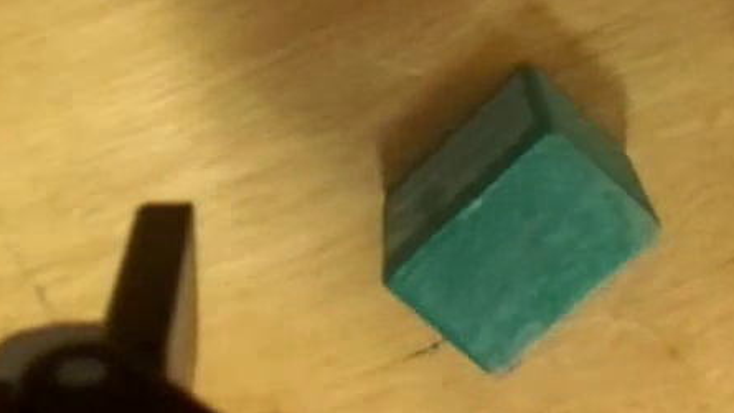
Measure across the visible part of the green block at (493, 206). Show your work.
Physical span ~ 4.0 cm
Edge pixels: (437, 145), (582, 302)
Span in the image = sqrt((582 - 437)**2 + (302 - 145)**2) = 214 px
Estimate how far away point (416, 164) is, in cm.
23.7
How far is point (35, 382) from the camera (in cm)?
11.1
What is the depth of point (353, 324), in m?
0.252
